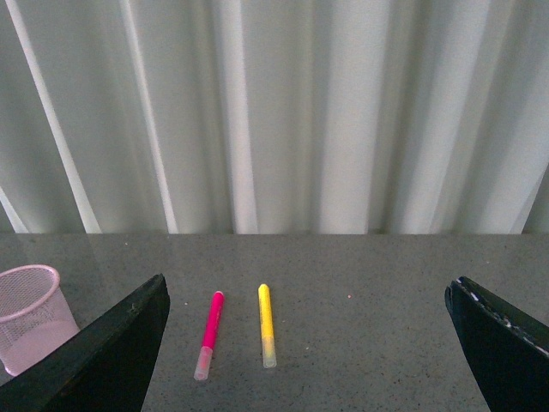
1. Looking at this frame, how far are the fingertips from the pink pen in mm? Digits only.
366
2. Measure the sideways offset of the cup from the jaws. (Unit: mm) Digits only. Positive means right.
-261
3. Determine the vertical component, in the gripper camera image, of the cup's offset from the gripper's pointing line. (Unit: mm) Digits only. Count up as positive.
-213
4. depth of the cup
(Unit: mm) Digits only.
360
